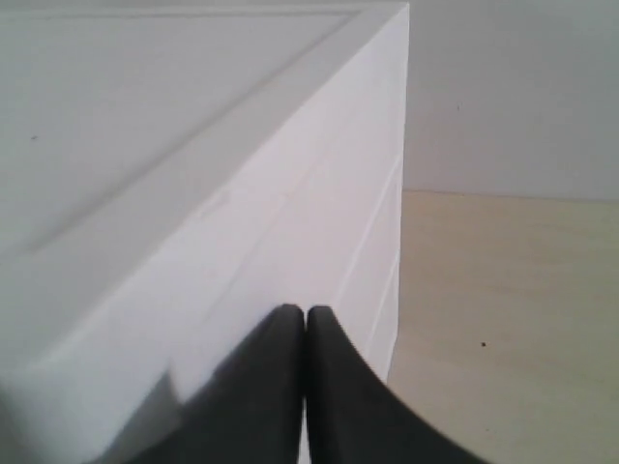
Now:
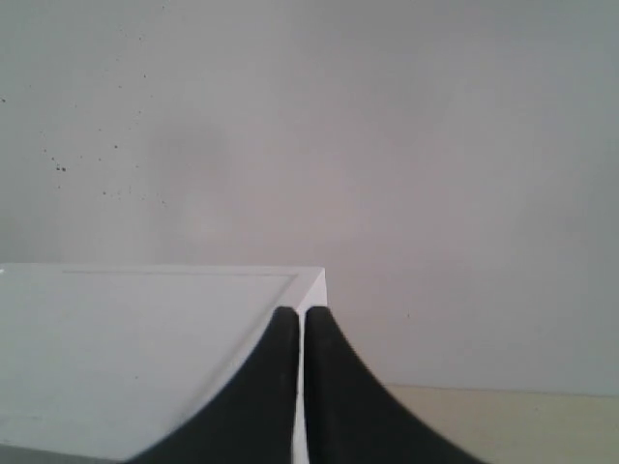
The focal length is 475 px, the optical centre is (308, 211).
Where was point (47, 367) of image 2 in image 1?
out of view
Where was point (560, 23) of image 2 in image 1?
out of view
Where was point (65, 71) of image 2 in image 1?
out of view
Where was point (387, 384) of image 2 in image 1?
[441, 192]
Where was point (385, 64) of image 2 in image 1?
out of view
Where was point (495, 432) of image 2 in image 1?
[580, 250]
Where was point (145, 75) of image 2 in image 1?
out of view
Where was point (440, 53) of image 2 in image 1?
out of view
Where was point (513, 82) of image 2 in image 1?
out of view
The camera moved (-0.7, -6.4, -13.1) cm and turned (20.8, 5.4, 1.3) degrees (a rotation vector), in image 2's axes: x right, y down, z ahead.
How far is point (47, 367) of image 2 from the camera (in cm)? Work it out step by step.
In image 1: out of view, so can't triangulate
Depth: about 29.8 cm
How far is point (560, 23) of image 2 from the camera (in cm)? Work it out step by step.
In image 1: out of view, so can't triangulate
Depth: about 51.5 cm
